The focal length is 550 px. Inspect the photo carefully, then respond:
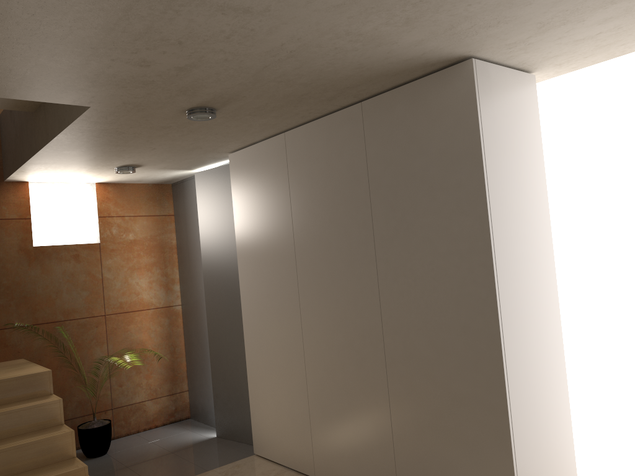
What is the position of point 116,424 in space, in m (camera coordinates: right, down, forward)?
(-1.96, 1.82, 5.39)

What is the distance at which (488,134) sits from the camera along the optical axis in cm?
277

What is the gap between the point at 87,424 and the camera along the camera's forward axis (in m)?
4.97

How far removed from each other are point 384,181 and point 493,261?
842mm

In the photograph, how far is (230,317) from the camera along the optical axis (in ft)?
16.3

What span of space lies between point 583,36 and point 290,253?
2.27m

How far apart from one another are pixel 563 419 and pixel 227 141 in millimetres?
2886

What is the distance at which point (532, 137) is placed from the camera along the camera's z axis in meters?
3.04

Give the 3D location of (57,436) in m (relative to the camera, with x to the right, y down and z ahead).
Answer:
(-1.74, 1.33, 3.68)

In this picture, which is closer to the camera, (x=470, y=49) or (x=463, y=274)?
(x=470, y=49)

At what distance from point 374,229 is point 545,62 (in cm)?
130

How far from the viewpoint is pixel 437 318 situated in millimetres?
2979

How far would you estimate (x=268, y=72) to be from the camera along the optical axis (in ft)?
8.91

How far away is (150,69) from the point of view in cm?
254

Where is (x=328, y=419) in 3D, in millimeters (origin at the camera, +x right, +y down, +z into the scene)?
(74, 1233, 3737)

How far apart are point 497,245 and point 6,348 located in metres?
4.31

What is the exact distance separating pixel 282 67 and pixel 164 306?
12.4 ft

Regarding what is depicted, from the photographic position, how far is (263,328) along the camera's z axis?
4.30 metres

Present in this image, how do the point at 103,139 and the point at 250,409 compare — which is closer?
the point at 103,139

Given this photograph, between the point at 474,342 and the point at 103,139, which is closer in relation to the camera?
the point at 474,342

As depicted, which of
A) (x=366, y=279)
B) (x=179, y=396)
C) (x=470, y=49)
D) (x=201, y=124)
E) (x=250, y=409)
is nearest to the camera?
(x=470, y=49)

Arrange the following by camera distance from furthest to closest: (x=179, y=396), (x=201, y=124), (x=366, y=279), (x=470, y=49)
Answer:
1. (x=179, y=396)
2. (x=201, y=124)
3. (x=366, y=279)
4. (x=470, y=49)

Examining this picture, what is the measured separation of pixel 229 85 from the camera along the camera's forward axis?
2860mm
